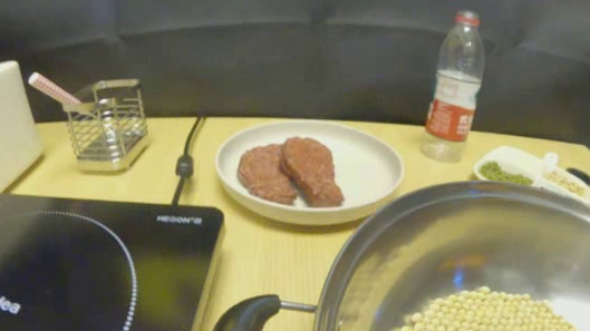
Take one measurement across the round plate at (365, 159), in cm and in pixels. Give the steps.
Physical size: about 20.9 cm
Opposite edges: (218, 172), (403, 172)
Size in the image = 403 - 218 = 185 px
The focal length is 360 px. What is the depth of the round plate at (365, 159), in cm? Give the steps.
Distance = focal length * physical size / size in the image = 360 * 20.9 / 185 = 40.7 cm
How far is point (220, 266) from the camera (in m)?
0.288
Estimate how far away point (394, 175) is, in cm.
37.7
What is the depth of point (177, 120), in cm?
55.8
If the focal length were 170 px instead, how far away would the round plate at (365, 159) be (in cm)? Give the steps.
Distance = focal length * physical size / size in the image = 170 * 20.9 / 185 = 19.2 cm
